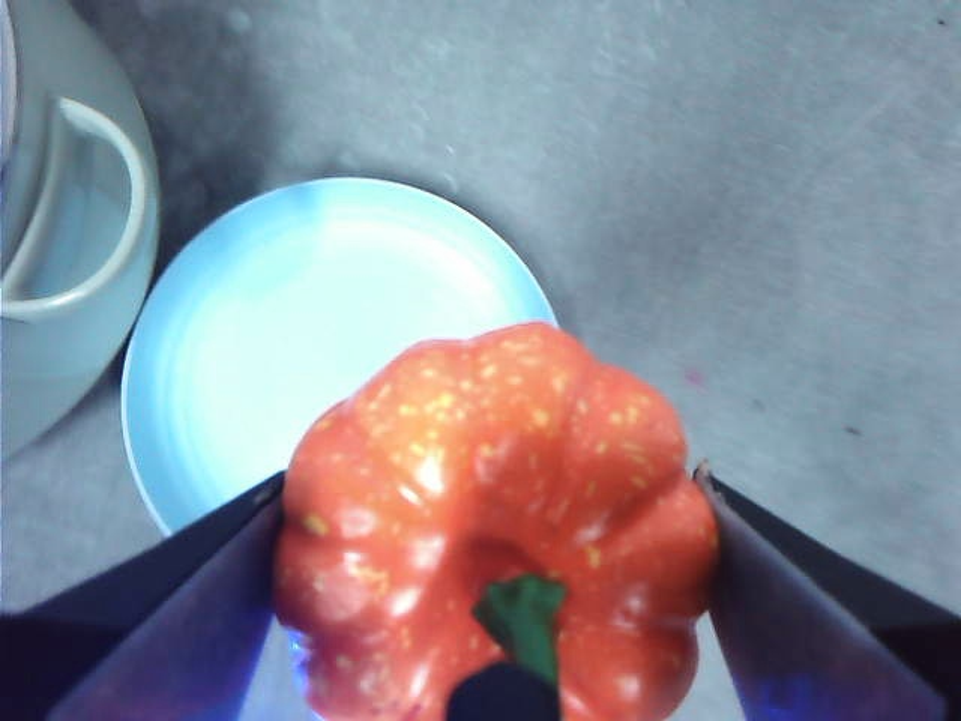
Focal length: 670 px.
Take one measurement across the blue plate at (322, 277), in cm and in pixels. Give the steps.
Physical size ~ 18.2 cm
Edge pixels: (123, 414), (477, 219)
Size in the image = sqrt((477 - 123)**2 + (414 - 219)**2) = 404 px
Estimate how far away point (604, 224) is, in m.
0.358
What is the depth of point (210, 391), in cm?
32.3
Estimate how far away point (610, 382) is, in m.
0.115
